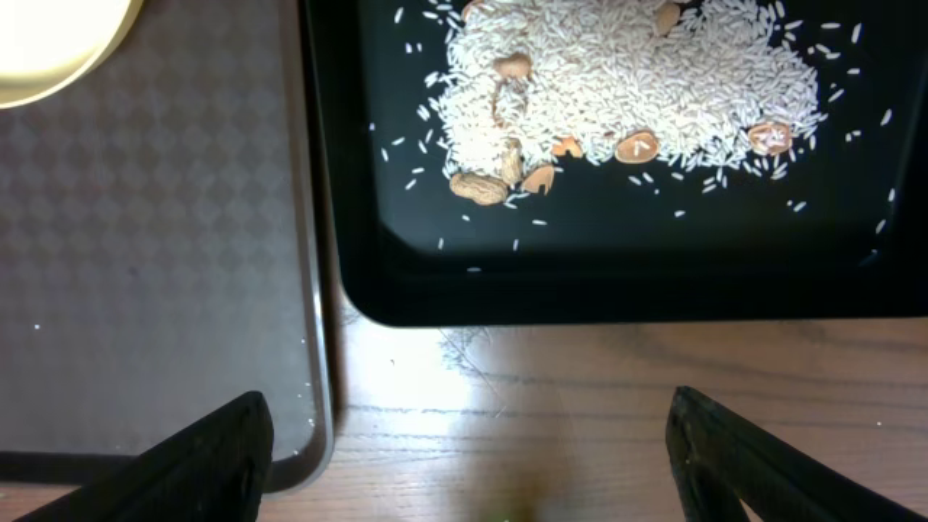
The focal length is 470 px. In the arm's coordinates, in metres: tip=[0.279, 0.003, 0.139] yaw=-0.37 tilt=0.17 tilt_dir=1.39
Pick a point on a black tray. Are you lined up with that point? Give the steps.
Black tray: pixel (751, 260)
Where the gripper would land: (471, 251)
Gap right in the image: about 0.140 m
Gap up in the image: about -0.004 m
Image right, in the arm's axes = (cos(yaw), sin(yaw)) = (cos(-0.37), sin(-0.37)) = (0.932, -0.362)
Image up, in the arm's axes = (-sin(yaw), cos(yaw)) = (0.362, 0.932)
Move = gap right * image right + gap up * image up = 0.140 * (0.932, -0.362) + (-0.004) * (0.362, 0.932) = (0.129, -0.054) m
Goal = tip + move = (0.279, 0.003) + (0.129, -0.054) = (0.408, -0.051) m
Length of the move = sqrt(0.129^2 + (-0.054)^2) = 0.140 m
Lined up (within 0.02 m)? 0.140 >= 0.02, so no
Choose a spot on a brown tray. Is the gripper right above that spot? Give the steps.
Brown tray: pixel (163, 313)
Where the gripper would land: (471, 251)
Gap right in the image: about -0.170 m
Gap up in the image: about -0.039 m
Image right, in the arm's axes = (cos(yaw), sin(yaw)) = (cos(-0.37), sin(-0.37)) = (0.932, -0.362)
Image up, in the arm's axes = (-sin(yaw), cos(yaw)) = (0.362, 0.932)
Move = gap right * image right + gap up * image up = -0.170 * (0.932, -0.362) + (-0.039) * (0.362, 0.932) = (-0.173, 0.025) m
Goal = tip + move = (0.279, 0.003) + (-0.173, 0.025) = (0.106, 0.028) m
Length of the move = sqrt((-0.173)^2 + 0.025^2) = 0.175 m
Lined up (within 0.02 m)? 0.175 >= 0.02, so no
